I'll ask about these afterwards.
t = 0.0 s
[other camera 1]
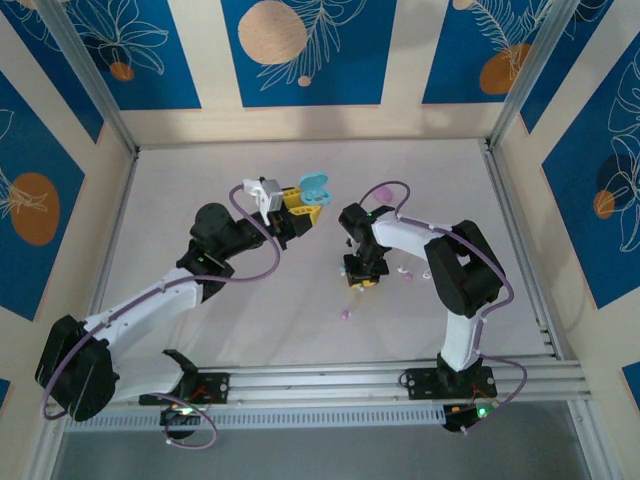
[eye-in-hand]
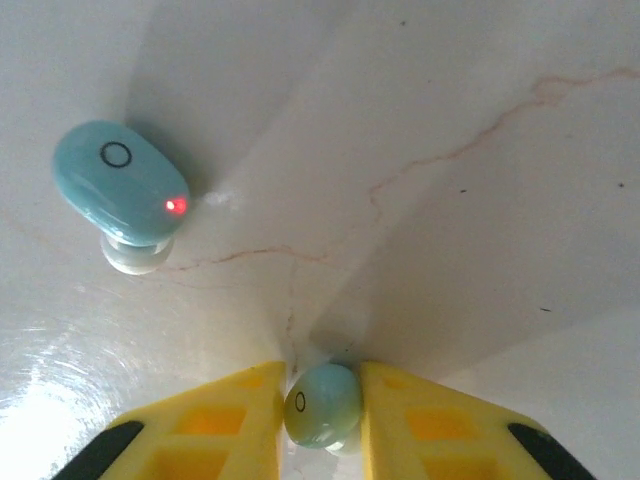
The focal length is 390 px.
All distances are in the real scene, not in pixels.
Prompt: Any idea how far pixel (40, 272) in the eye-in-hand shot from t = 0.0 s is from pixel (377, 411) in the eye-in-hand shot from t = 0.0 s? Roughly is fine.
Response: Roughly 80 mm

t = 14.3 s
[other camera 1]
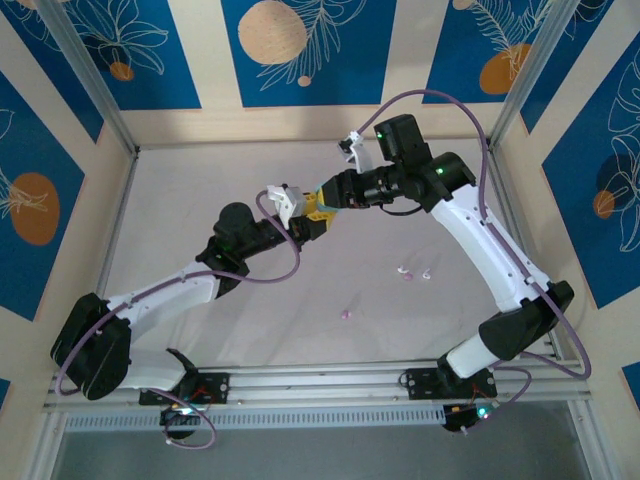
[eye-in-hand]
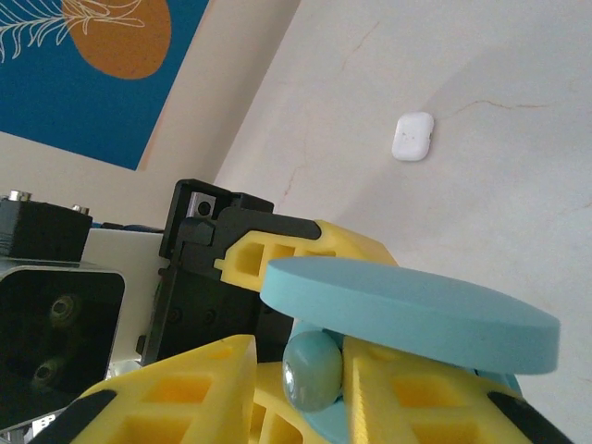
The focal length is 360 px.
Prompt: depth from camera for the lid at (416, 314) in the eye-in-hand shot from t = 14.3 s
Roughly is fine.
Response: Roughly 57 mm

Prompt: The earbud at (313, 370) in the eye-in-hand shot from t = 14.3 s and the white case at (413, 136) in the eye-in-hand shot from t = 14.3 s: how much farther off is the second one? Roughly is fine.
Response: Roughly 347 mm

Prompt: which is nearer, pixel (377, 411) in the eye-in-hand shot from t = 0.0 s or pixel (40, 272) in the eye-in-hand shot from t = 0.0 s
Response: Pixel (377, 411) in the eye-in-hand shot from t = 0.0 s

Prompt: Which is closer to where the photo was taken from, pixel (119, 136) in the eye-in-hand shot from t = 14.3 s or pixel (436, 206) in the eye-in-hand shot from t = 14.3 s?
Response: Pixel (436, 206) in the eye-in-hand shot from t = 14.3 s

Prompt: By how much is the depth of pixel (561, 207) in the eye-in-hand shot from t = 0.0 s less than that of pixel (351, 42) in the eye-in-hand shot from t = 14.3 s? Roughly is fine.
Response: 490 mm

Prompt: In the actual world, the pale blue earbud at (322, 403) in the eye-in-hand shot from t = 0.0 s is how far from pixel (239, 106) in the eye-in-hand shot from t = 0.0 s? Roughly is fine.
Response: Roughly 59 mm

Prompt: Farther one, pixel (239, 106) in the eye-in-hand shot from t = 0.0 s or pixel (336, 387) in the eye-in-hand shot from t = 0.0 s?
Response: Pixel (336, 387) in the eye-in-hand shot from t = 0.0 s

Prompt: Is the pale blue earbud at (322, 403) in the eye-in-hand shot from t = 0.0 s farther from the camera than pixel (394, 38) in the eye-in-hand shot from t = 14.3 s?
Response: No

